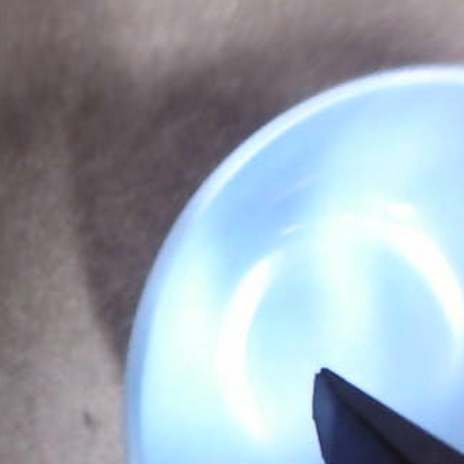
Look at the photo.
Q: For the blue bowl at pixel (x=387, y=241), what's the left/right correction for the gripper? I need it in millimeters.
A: Close to 67mm right.
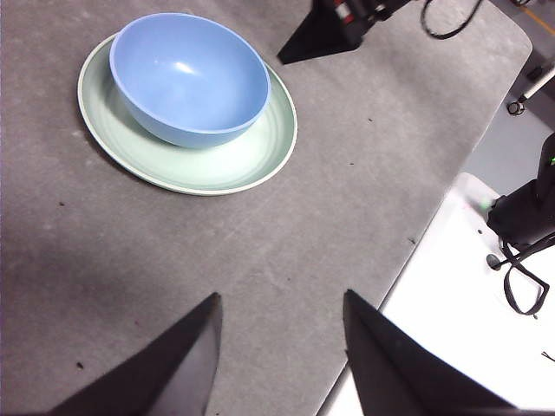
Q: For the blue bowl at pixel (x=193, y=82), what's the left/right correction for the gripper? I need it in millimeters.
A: Close to 93mm left.
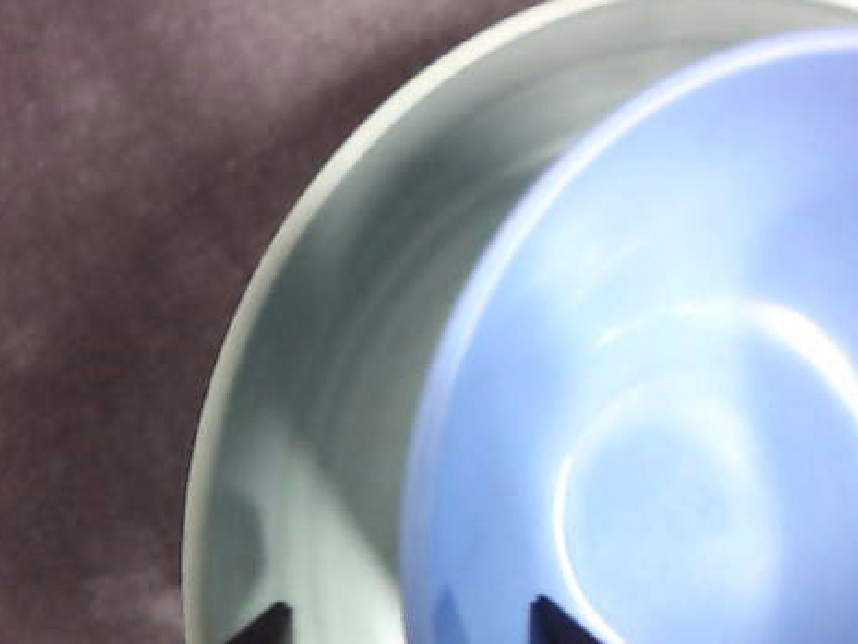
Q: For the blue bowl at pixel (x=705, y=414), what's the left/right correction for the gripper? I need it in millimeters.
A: Close to 54mm right.
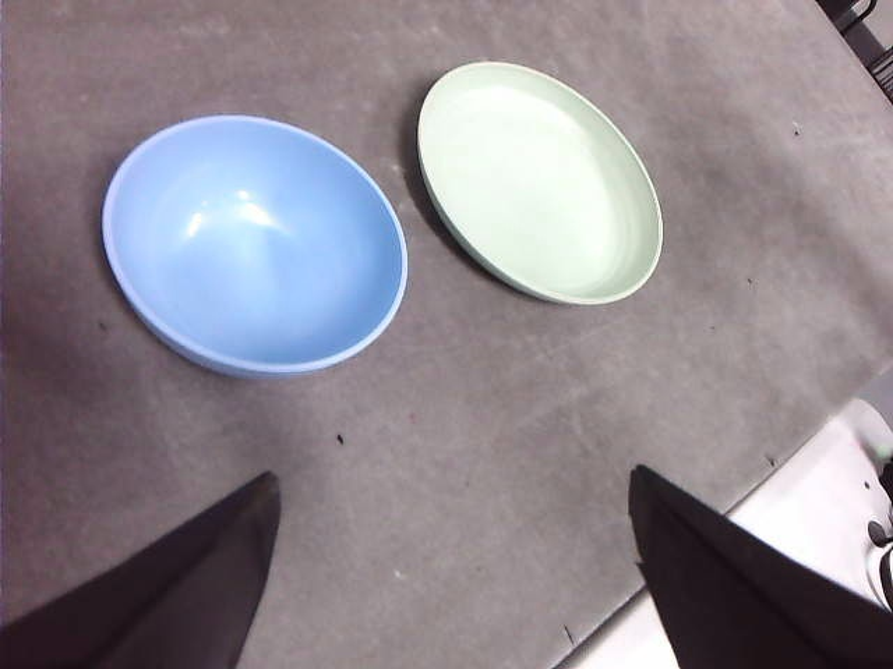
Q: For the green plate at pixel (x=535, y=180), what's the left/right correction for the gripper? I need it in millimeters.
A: Close to 57mm right.
